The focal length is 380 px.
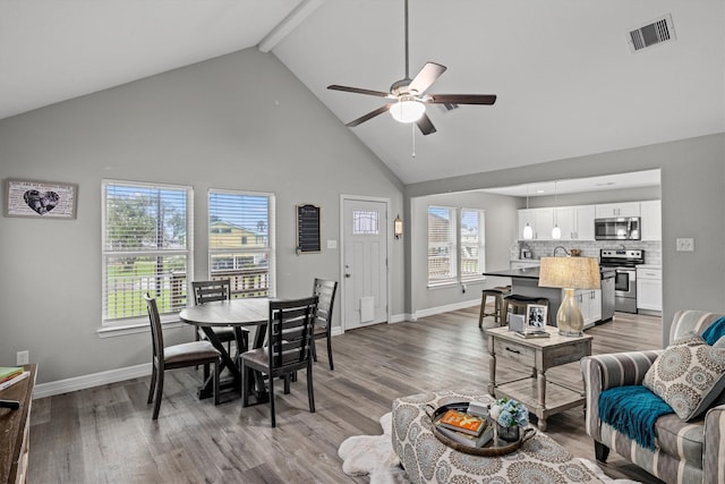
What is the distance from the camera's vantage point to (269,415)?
3.15 m

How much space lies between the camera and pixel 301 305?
3.09 m

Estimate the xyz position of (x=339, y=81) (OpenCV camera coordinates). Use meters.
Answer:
(-0.31, -2.13, 5.04)

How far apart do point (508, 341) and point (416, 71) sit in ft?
10.1

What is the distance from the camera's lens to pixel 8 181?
3352 millimetres

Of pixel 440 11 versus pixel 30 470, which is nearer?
pixel 30 470

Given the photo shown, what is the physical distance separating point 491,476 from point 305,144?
184 inches

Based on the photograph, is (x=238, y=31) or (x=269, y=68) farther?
(x=269, y=68)

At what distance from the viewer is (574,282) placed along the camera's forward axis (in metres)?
2.93

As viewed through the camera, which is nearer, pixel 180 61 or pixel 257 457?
pixel 257 457

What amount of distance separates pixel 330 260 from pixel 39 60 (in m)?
3.87

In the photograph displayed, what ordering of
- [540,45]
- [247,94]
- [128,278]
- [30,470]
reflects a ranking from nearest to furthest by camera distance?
1. [30,470]
2. [540,45]
3. [128,278]
4. [247,94]

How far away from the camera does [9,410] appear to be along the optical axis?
1.51 metres

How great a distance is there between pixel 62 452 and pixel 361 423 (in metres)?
2.07

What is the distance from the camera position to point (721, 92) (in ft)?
10.3

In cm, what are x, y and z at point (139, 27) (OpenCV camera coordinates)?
(-160, -154, 274)

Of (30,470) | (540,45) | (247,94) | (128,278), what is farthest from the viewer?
(247,94)

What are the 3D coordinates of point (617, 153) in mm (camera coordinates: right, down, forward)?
(2760, -955, 4113)

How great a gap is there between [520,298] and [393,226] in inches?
90.7

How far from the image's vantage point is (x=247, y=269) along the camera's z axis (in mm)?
4902

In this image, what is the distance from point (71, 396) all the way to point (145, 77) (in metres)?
3.25

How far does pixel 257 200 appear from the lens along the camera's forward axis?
4.99m

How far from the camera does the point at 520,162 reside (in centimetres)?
495
